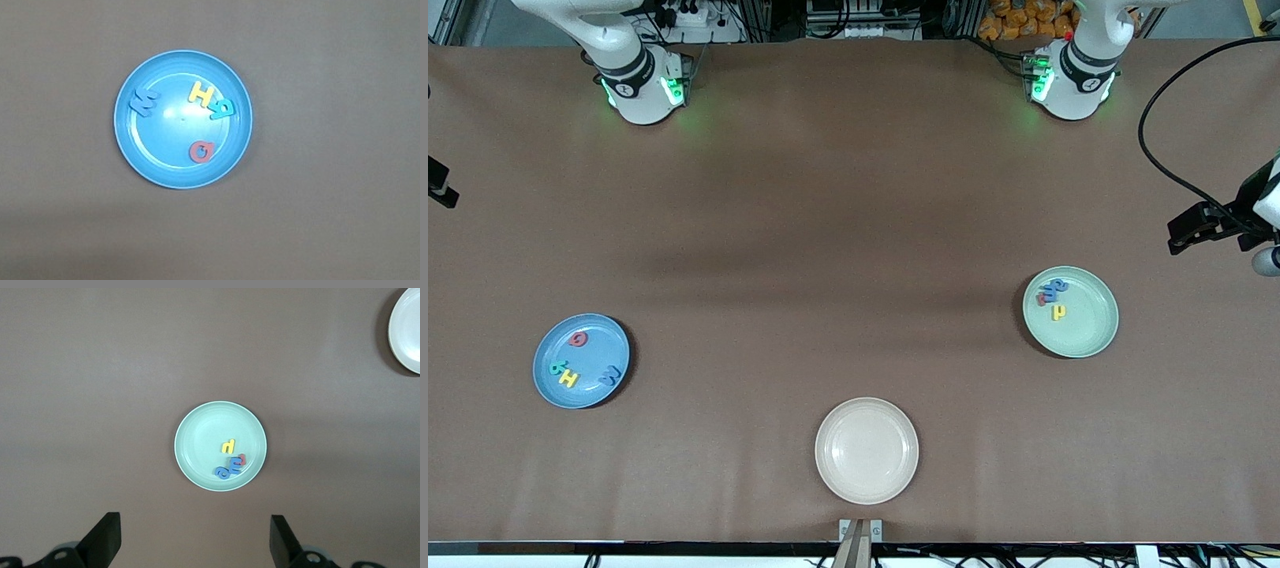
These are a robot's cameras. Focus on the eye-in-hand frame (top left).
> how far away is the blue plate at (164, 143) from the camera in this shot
635 mm.
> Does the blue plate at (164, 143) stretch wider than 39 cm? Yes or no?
No.
